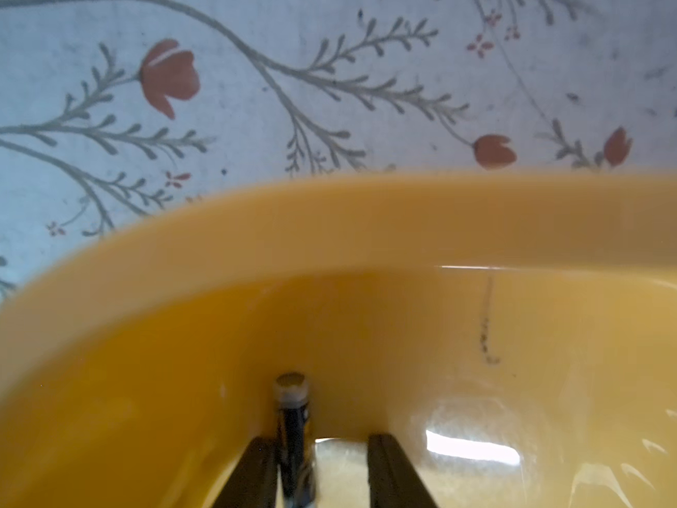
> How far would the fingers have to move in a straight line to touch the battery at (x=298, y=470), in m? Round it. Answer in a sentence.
The Euclidean distance from the gripper fingertips to the battery at (x=298, y=470) is 0.01 meters.
